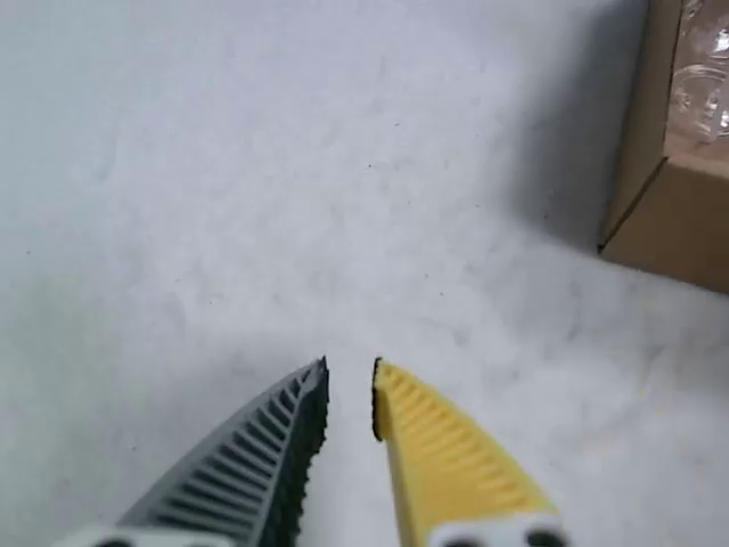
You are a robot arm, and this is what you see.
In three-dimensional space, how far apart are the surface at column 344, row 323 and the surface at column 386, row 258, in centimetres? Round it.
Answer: Around 3 centimetres.
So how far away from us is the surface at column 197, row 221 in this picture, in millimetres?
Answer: 199 millimetres, roughly.
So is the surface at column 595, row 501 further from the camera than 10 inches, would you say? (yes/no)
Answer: No.
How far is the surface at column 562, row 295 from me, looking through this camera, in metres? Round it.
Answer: The camera is 0.18 metres from the surface at column 562, row 295.
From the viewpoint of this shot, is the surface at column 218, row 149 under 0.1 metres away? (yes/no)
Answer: No.
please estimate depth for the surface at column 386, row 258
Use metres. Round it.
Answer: 0.19 metres, roughly.
